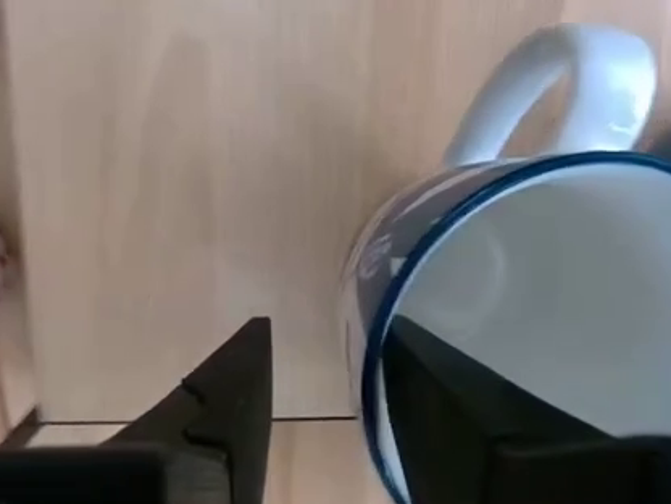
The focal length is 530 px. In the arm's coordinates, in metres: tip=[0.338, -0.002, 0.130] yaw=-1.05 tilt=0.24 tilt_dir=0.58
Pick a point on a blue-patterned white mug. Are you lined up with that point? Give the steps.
Blue-patterned white mug: pixel (637, 346)
Where the gripper would land: (309, 269)
Error right in the image ≈ 0.069 m
Error up in the image ≈ -0.004 m
Image right, in the arm's axes = (cos(yaw), sin(yaw)) = (cos(-1.05), sin(-1.05)) = (0.498, -0.867)
Image up, in the arm's axes = (-sin(yaw), cos(yaw)) = (0.867, 0.498)
Move = error right * image right + error up * image up = 0.069 * (0.498, -0.867) + (-0.004) * (0.867, 0.498) = (0.031, -0.062) m
New position = tip + move = (0.338, -0.002) + (0.031, -0.062) = (0.369, -0.064) m
Length of the move = sqrt(0.031^2 + (-0.062)^2) = 0.069 m
Lined up (within 0.02 m)? 0.069 >= 0.02, so no
